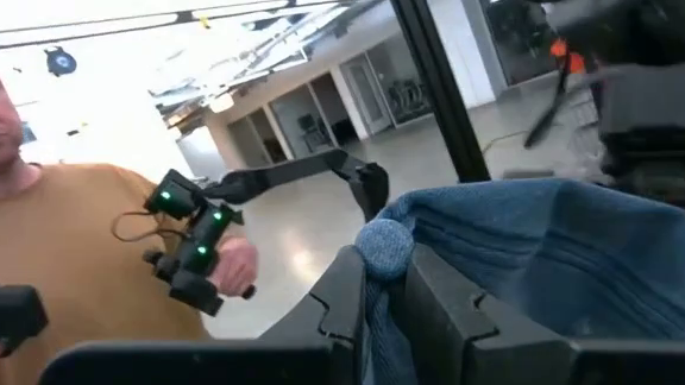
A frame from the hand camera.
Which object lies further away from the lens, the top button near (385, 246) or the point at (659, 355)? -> the top button near (385, 246)
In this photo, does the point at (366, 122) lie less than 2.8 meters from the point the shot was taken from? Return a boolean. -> false
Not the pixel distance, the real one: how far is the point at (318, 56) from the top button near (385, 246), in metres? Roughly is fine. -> approximately 6.0 meters
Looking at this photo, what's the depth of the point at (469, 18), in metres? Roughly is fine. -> approximately 5.3 meters
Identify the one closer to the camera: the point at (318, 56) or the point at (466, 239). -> the point at (466, 239)
